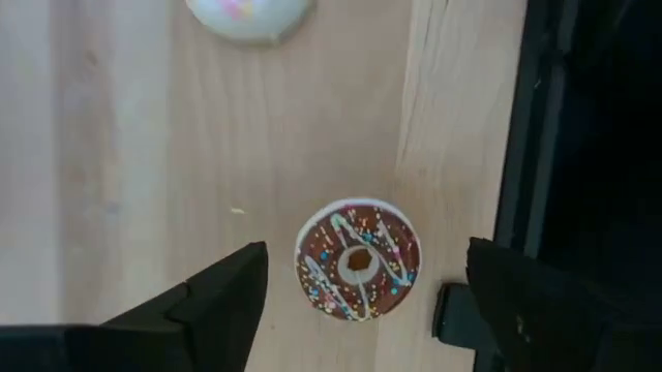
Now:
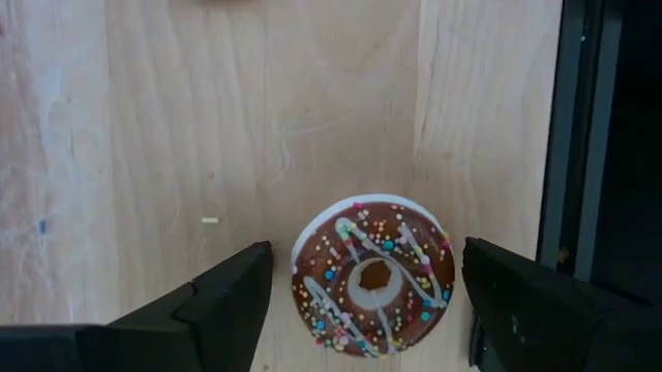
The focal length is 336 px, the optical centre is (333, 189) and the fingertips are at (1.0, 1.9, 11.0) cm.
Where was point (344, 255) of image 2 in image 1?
[336, 242]
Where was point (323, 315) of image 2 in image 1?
[317, 285]
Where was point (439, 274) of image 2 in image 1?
[406, 260]
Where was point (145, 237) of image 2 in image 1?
[189, 221]
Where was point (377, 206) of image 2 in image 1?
[362, 207]
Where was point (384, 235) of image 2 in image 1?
[366, 229]
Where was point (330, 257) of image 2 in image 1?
[325, 243]
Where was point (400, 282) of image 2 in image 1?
[378, 265]
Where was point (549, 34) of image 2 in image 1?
[508, 81]
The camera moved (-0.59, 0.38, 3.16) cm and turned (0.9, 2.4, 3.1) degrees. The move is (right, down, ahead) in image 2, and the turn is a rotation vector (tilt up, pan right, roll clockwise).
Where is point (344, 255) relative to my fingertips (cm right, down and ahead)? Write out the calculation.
Same point in image 1: (336, 242)
Lens distortion: small
Corrected for the turn = (336, 242) rotated by (-0.9, -2.4, -3.1) degrees = (325, 248)
Disparity in x = 325 − 344 = -19 px
Pixels from centre = 325 − 333 = -8 px
Depth = (focal length × move right − pixels from centre × move ahead) / disparity = (336 × (-0.59) − (-8) × 3.16) / (-19) = (-198.24 − (-25.28)) / (-19) = -172.96 / (-19) = 9.1 cm
Right of the camera = (x − centre x) × depth / focal length = (344 − 333) × 9.1 / 336 = 0.3 cm
Down from the camera = (y − centre y) × depth / focal length = (255 − 189) × 9.1 / 336 = 1.8 cm
From the fingertips = (right, down, depth) − fingertips = (0.3, 1.8, 9.1) − (1.0, 1.9, 11.0) = (-0.7, -0.1, -1.9) cm
Would the fingertips close on that exact spot? yes
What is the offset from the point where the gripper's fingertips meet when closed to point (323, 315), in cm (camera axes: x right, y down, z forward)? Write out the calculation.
Same point in image 1: (317, 285)
Lens distortion: small
Corrected for the turn = (317, 285) rotated by (-0.9, -2.4, -3.1) degrees = (308, 292)
Disparity in y = 292 − 315 = -23 px
Pixels from centre = 292 − 189 = 103 px
Depth = (focal length × move down − pixels from centre × move ahead) / disparity = (336 × 0.38 − 103 × 3.16) / (-23) = (127.68 − 325.48) / (-23) = -197.8 / (-23) = 8.6 cm
Right of the camera = (x − centre x) × depth / focal length = (323 − 333) × 8.6 / 336 = -0.3 cm
Down from the camera = (y − centre y) × depth / focal length = (315 − 189) × 8.6 / 336 = 3.2 cm
From the fingertips = (right, down, depth) − fingertips = (-0.3, 3.2, 8.6) − (1.0, 1.9, 11.0) = (-1.3, 1.3, -2.4) cm
Would the fingertips close on that exact spot? maybe
